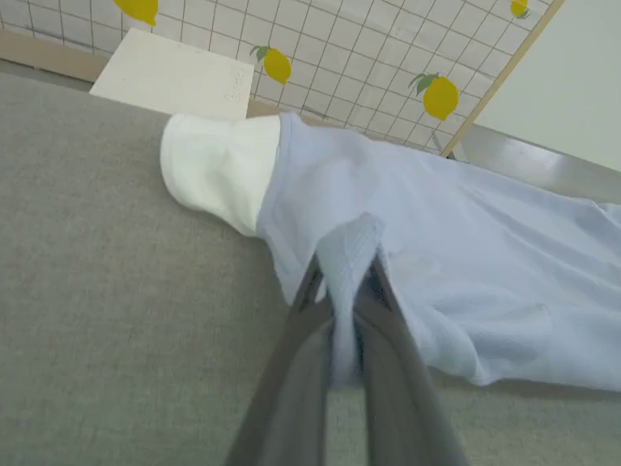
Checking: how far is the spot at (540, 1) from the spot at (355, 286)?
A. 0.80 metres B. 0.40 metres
A
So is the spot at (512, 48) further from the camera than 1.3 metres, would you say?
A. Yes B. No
B
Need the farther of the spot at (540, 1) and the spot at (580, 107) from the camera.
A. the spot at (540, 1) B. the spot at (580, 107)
B
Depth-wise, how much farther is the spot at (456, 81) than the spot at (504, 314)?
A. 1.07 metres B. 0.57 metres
B
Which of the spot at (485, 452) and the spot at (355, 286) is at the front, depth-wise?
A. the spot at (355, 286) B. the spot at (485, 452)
A
